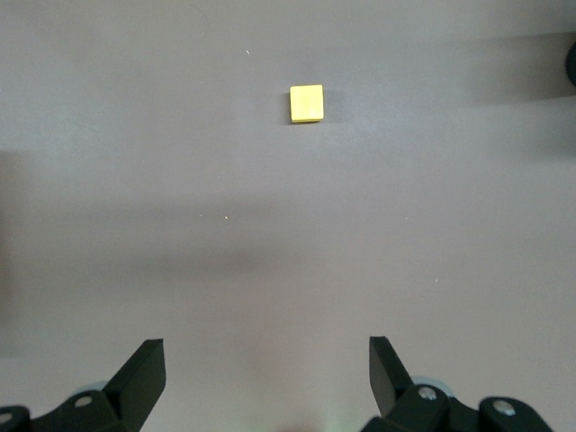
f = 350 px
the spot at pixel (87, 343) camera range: 66 cm
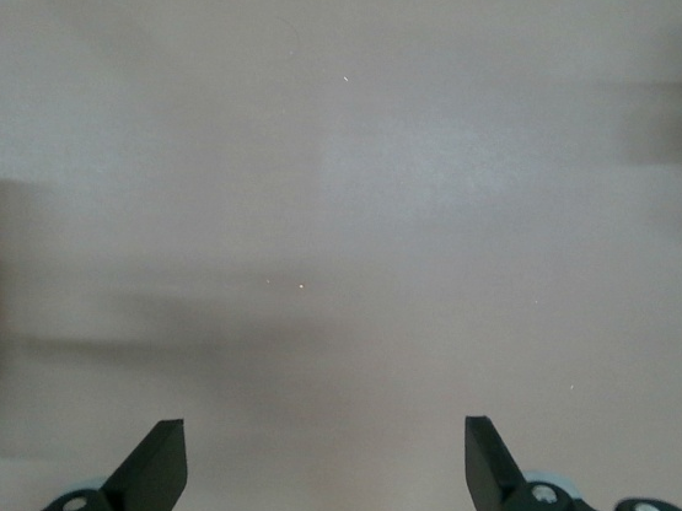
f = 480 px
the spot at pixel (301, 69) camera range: 61 cm
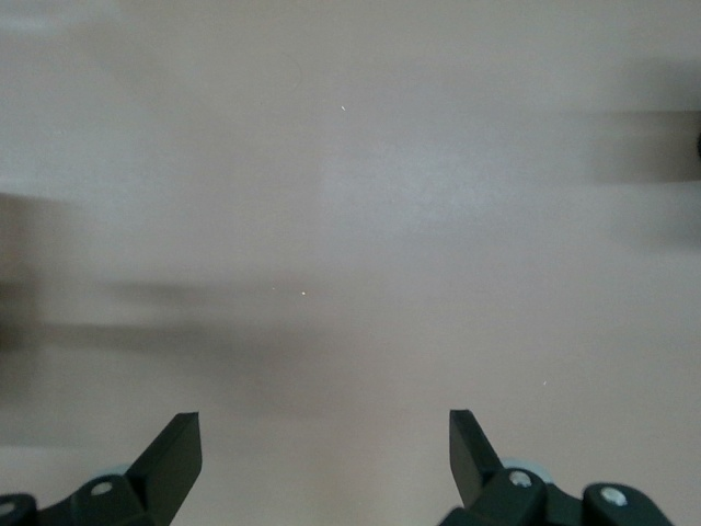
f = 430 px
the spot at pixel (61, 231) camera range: 63 cm
